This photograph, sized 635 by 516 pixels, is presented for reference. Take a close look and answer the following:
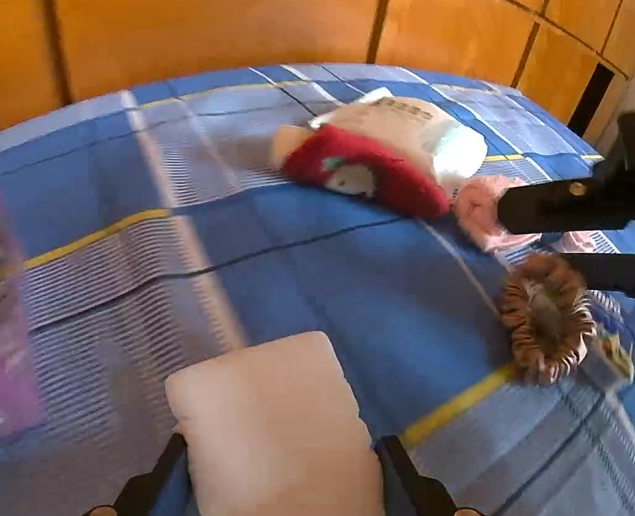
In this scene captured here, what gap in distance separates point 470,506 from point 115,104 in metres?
0.382

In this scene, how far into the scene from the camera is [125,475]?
10.5cm

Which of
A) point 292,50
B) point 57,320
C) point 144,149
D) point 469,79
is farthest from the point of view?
point 469,79

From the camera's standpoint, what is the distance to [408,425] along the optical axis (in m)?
0.138

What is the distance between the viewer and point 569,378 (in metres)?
0.167

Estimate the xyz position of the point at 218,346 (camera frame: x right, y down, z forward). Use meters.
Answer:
(-0.040, 0.035, 0.149)

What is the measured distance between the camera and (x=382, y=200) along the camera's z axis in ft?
0.765

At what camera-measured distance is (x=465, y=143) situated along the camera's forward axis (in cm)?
25.6

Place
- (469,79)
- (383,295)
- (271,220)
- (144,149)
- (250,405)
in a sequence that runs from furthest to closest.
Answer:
(469,79) > (144,149) > (271,220) > (383,295) > (250,405)

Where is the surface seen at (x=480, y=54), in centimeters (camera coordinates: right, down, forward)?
(28.5, -37.0, 55.9)

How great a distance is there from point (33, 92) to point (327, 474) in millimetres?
413

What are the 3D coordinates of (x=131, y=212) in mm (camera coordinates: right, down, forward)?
(-102, -30, 196)

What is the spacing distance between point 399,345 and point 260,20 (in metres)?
0.386

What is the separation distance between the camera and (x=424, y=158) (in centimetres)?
24.0

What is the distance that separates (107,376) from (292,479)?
0.087 m

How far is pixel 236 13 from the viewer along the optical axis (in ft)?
1.153

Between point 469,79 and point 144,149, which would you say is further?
point 469,79

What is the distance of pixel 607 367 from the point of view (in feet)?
0.517

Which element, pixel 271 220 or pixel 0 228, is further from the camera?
pixel 271 220

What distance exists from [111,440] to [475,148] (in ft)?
0.940

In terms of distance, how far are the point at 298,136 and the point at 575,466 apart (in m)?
0.233

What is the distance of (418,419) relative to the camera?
140 millimetres

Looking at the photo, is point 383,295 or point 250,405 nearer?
point 250,405
